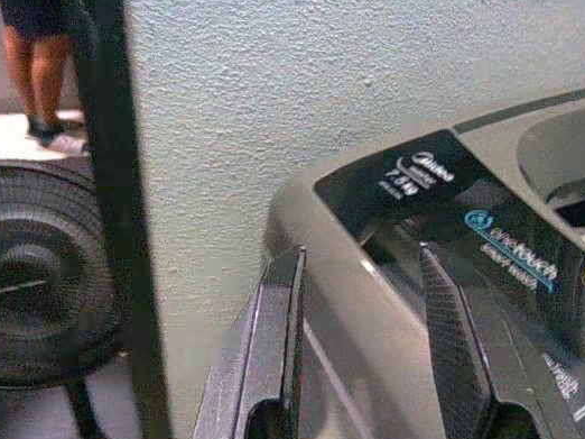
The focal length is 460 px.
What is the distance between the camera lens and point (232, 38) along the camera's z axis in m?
0.402

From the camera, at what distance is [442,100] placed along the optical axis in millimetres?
564

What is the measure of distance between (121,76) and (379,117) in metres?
0.286

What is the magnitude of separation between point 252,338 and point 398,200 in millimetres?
169

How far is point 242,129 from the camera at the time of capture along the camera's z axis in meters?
0.456

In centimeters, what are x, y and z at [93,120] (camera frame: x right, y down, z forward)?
(-16.9, -8.4, 39.2)

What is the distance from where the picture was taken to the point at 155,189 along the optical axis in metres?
0.445

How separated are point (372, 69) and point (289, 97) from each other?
103 mm

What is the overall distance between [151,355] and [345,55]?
1.355ft

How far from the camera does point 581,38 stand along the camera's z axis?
626mm

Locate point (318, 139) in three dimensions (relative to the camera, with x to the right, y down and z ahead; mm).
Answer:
(29, -88, 505)

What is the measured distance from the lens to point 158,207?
0.458 meters

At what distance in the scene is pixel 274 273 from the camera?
0.096 meters

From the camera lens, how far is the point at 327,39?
44.5cm

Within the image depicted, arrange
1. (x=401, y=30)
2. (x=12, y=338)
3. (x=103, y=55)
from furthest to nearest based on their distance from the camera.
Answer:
(x=12, y=338) → (x=401, y=30) → (x=103, y=55)

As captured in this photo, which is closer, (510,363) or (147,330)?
(510,363)

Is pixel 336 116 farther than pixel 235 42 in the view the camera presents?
Yes

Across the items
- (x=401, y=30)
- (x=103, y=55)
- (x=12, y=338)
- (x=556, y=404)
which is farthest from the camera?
(x=12, y=338)

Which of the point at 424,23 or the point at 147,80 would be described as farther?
the point at 424,23

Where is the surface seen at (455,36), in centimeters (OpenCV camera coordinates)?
(19.1, -21.4, 51.9)

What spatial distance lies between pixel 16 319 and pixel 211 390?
2.501 ft

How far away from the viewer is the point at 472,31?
0.529m

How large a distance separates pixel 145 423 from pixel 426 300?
0.637m
